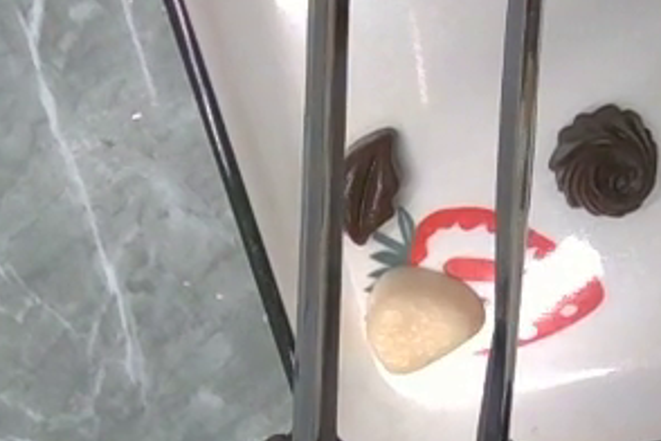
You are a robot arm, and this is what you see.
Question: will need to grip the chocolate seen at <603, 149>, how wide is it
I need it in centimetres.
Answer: I'd say 2.7cm.

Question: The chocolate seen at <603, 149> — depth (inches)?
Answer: About 9.9in.

